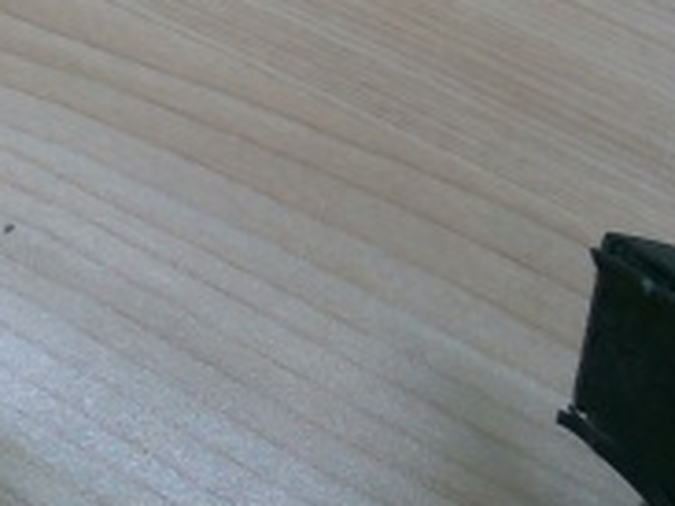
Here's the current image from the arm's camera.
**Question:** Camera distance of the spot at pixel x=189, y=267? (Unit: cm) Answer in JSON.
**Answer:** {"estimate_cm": 13.1}

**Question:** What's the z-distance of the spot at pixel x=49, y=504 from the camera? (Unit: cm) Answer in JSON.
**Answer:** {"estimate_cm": 11.1}

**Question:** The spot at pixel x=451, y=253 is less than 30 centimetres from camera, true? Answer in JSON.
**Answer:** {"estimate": true}

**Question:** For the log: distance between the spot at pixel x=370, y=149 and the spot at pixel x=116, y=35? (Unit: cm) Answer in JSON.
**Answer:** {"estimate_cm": 5.4}

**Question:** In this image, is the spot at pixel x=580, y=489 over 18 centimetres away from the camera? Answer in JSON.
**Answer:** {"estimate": false}

